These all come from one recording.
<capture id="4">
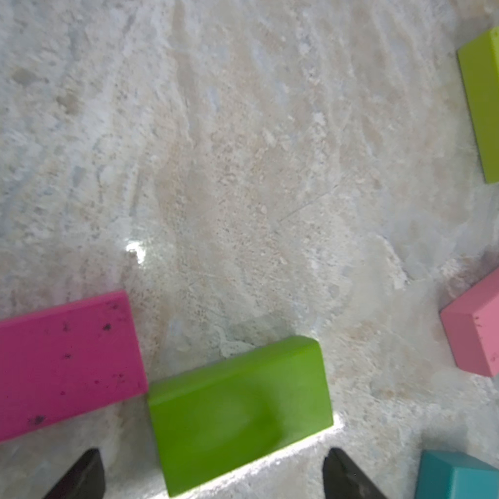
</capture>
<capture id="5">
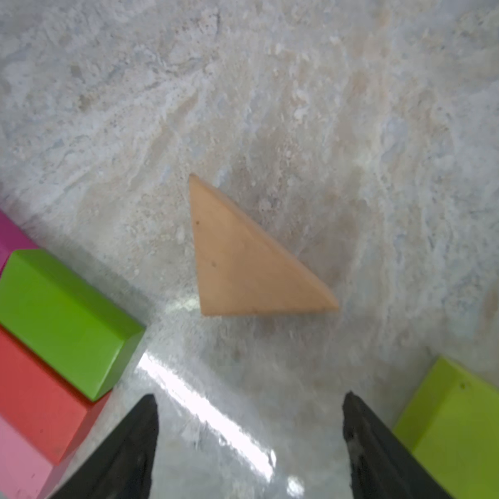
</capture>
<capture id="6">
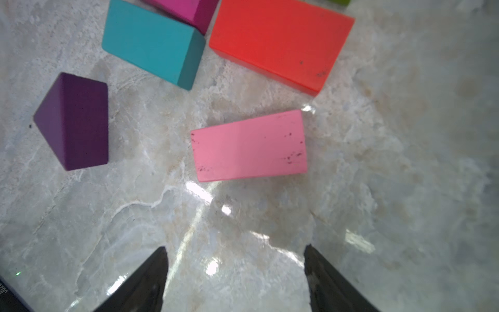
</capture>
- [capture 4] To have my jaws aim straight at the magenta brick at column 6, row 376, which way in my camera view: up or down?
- Up.
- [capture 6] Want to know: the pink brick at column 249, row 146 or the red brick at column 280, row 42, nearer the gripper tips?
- The pink brick.
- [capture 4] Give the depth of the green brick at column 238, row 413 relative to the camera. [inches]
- 4.1 inches.
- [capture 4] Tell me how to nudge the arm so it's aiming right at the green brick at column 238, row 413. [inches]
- 0.3 inches to the right, then 0.2 inches up.
